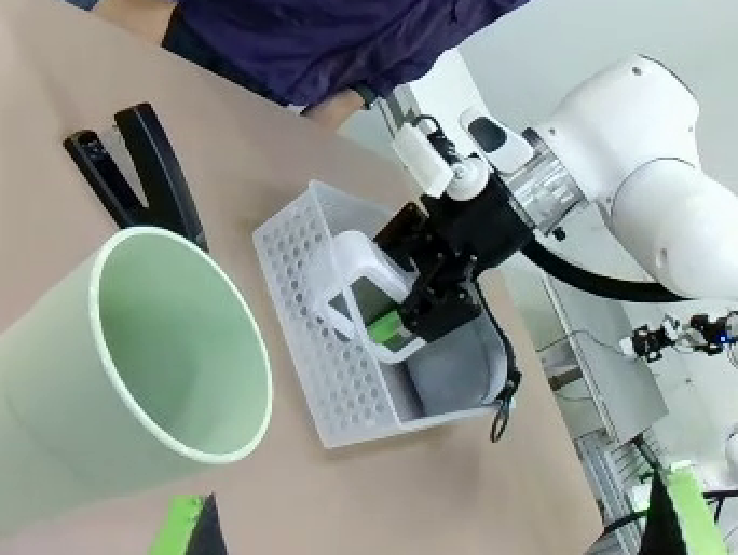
Between the spot at pixel (342,210) and the spot at pixel (93,178), the one lying at greater depth is the spot at pixel (342,210).
The range from the camera to the spot at pixel (706,394) is 2953 mm.
The depth of the spot at pixel (199,232) is 521 mm.
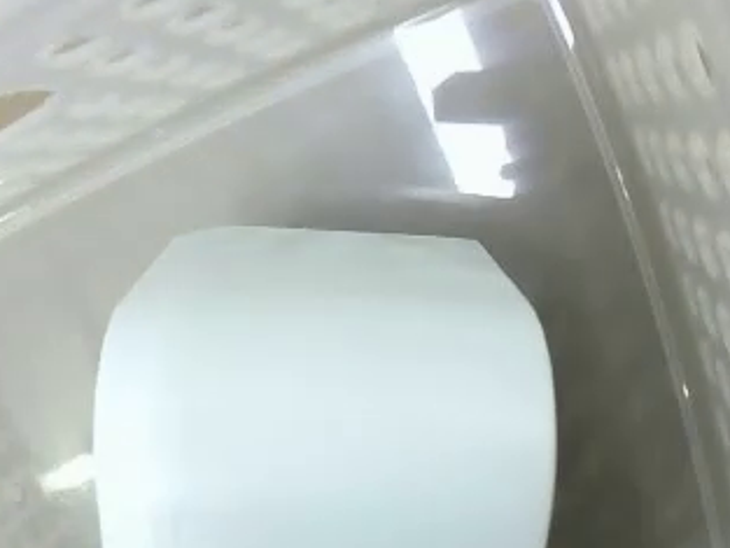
The range from the camera to the spot at pixel (516,269) is 154 mm.
The depth of the spot at pixel (628,171) is 143 mm.
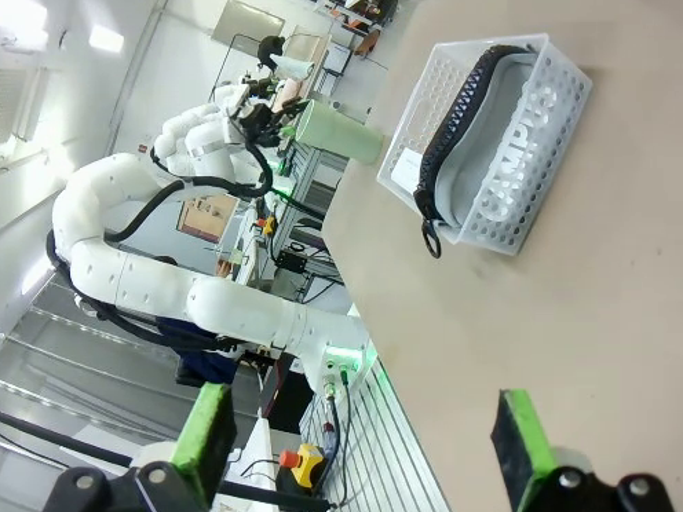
The range from the camera to the spot at pixel (617,76) is 385 mm.
The depth of the spot at pixel (419,19) is 931 mm.
